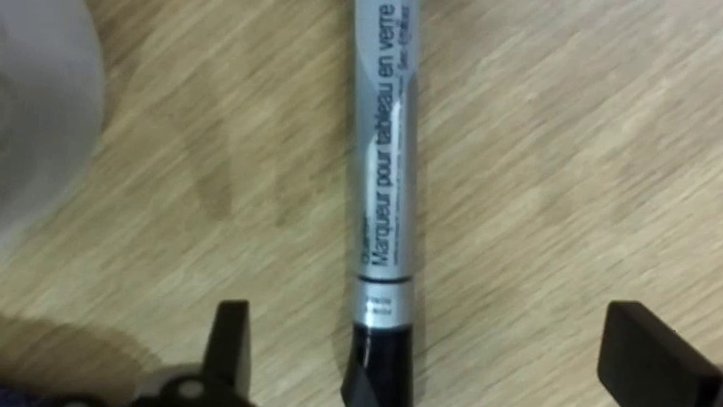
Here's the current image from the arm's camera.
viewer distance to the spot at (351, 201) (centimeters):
19
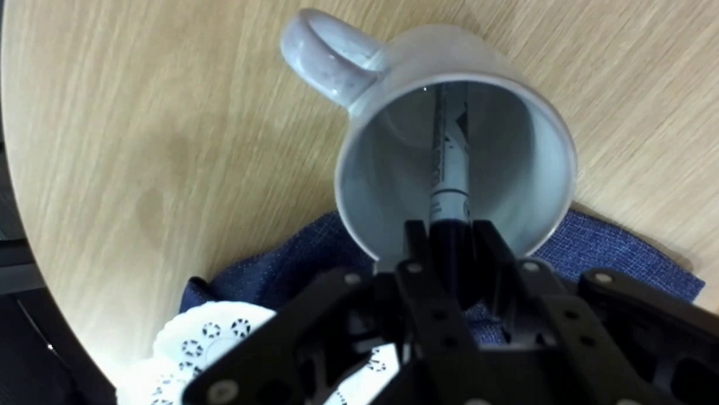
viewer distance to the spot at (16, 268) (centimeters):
57
